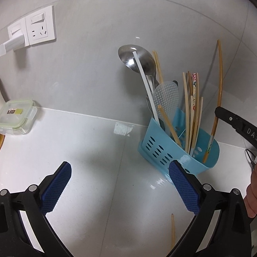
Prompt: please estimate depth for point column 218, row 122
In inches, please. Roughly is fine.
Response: Approx. 12 inches

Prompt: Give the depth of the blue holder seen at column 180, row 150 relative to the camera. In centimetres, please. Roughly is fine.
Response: Approx. 20 centimetres

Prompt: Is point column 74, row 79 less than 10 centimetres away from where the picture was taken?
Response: No

